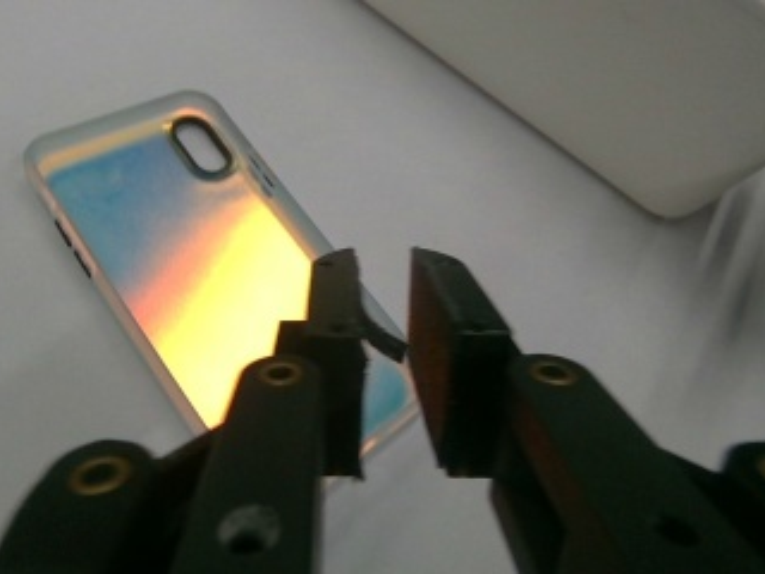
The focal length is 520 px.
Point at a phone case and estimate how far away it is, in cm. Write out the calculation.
Location: (182, 226)
Edges: (105, 297), (278, 181)
Size in pixels = √((278 − 105)² + (297 − 181)²) = 208 px
True size ≈ 7.8 cm
Distance from the camera = focal length × true size ÷ size in pixels = 520 × 7.8 ÷ 208 = 19.5 cm
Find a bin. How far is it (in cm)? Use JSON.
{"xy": [634, 96], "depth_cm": 22.2}
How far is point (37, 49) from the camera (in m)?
0.21
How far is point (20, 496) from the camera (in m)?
0.13
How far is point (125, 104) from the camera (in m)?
0.20
